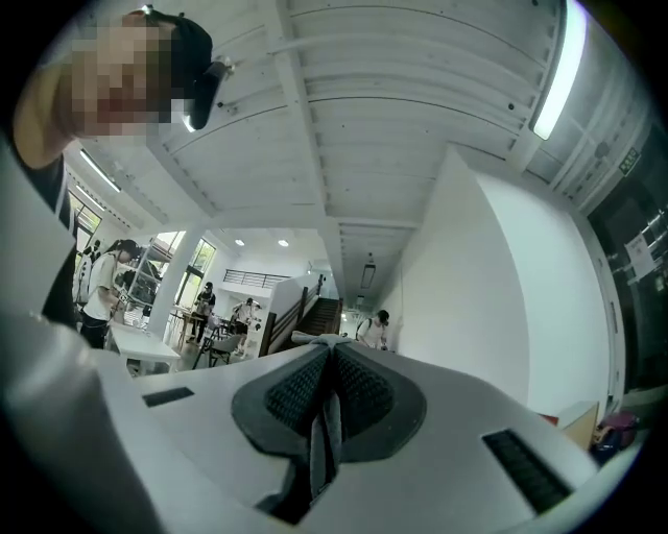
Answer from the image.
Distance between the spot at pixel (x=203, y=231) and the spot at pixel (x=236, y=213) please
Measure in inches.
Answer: 34.9in
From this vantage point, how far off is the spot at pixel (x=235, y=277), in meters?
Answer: 8.292m
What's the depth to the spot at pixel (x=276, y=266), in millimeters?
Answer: 8969mm
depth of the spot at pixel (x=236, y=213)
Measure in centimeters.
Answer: 234.7cm
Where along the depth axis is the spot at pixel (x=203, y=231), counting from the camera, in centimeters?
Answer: 247.8cm
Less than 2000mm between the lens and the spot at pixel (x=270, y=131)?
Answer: yes
